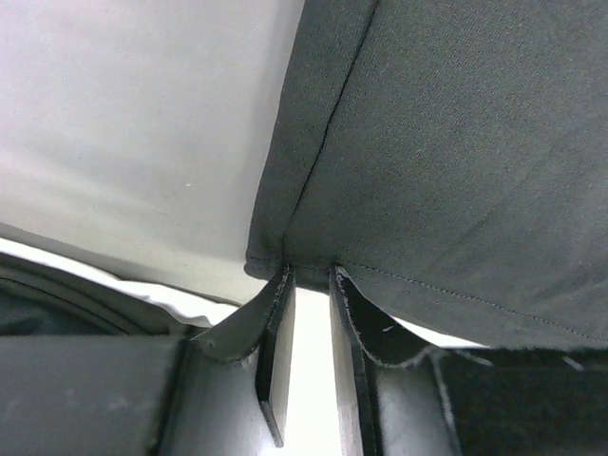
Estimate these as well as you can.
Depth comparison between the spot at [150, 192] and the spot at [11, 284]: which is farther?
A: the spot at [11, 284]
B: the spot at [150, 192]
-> A
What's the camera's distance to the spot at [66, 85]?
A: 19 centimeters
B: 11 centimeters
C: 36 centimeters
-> B
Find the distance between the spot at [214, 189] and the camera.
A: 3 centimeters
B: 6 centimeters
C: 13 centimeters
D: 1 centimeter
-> C
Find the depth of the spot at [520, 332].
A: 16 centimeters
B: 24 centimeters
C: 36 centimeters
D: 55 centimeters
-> A
